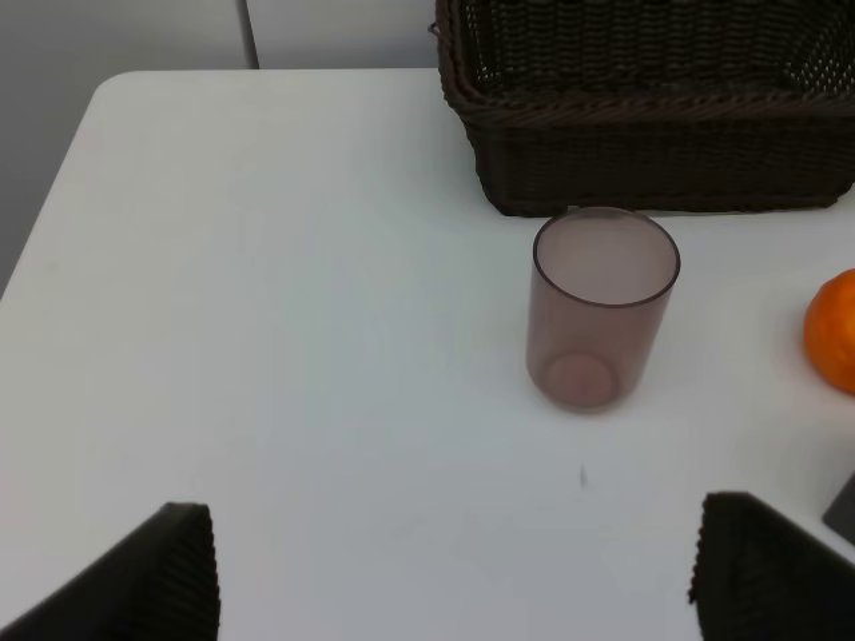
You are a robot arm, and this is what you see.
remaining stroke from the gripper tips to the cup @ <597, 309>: 9.3 inches.
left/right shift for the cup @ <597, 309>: 2.8 inches to the right.
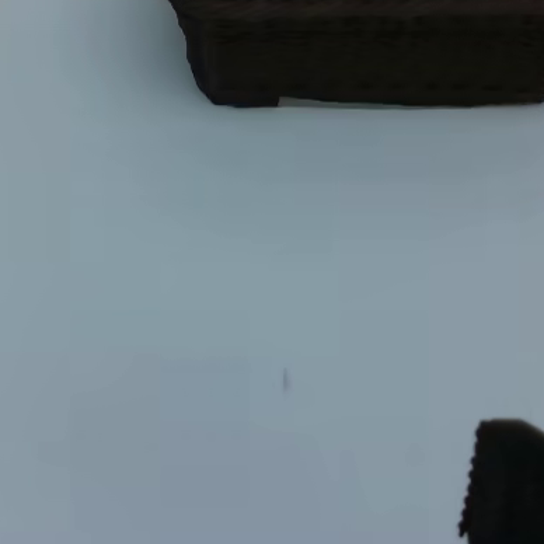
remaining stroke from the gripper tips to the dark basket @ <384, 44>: 15.7 inches.
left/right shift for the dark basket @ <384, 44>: 4.9 inches to the right.
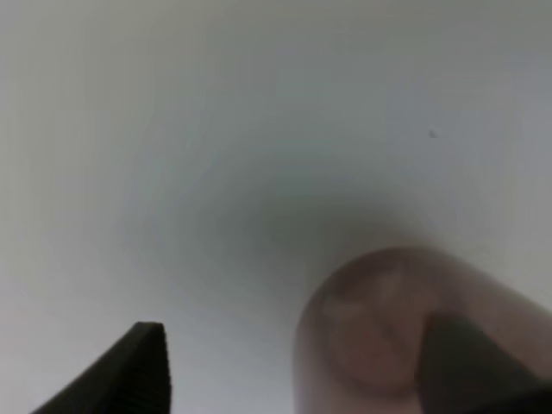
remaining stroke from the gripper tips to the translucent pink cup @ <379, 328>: 1.3 inches.
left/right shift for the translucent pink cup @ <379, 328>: 1.1 inches to the right.
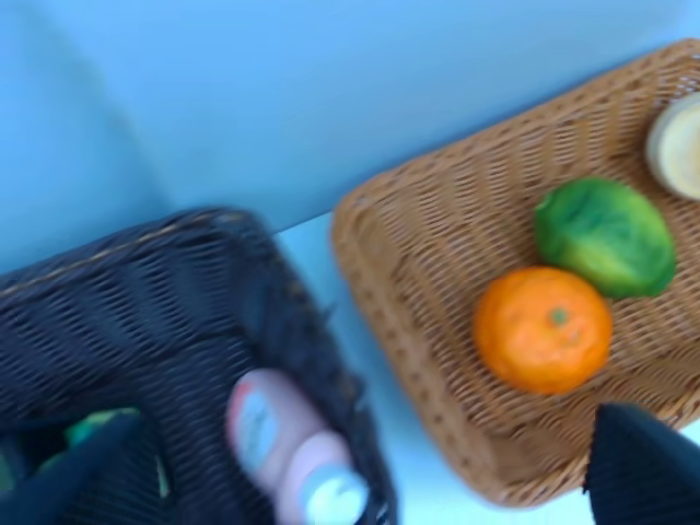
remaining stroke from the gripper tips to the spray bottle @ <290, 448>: 5.6 inches.
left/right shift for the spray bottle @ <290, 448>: 1.3 inches to the left.
